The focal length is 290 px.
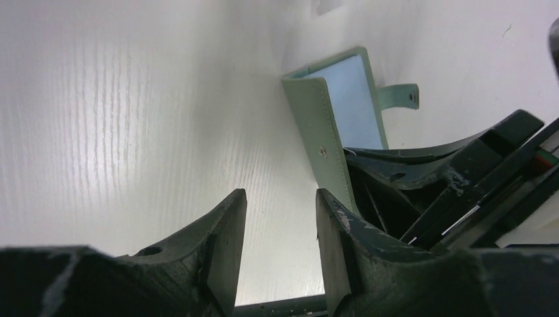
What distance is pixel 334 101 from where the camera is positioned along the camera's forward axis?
253 mm

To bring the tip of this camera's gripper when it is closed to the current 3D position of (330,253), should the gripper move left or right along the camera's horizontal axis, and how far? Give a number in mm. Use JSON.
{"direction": "right", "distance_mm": 18}

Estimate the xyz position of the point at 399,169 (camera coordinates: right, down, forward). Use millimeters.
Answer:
(61, 5, 149)

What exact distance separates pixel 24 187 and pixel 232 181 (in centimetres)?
14.0

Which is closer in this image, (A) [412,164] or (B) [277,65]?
(A) [412,164]

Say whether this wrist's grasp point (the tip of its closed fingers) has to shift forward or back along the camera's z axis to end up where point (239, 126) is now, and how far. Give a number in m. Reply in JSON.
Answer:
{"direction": "forward", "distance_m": 0.080}

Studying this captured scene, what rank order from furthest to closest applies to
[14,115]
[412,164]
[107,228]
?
[107,228]
[14,115]
[412,164]

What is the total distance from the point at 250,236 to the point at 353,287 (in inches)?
7.84

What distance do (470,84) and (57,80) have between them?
370 mm

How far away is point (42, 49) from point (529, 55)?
462mm

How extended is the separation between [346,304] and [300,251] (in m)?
0.21

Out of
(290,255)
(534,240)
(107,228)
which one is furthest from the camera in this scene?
(290,255)

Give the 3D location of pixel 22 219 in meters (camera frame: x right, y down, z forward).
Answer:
(-0.179, 0.041, 0.193)

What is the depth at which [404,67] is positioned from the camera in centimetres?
27.0

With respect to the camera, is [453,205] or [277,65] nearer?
[453,205]

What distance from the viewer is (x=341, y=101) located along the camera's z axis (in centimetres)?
25.5

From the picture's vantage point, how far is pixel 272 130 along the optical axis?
0.24 m

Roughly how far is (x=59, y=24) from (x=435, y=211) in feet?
0.76

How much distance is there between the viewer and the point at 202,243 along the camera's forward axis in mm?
79

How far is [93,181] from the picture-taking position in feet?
0.67

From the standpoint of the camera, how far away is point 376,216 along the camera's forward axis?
0.580 feet

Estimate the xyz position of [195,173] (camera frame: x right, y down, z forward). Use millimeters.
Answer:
(-70, 11, 227)

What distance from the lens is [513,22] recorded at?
305mm

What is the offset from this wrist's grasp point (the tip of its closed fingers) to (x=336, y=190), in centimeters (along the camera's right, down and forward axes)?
(4.1, 0.5, 6.3)

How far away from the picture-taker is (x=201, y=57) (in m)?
0.21

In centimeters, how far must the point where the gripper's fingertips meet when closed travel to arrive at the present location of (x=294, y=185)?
11.2
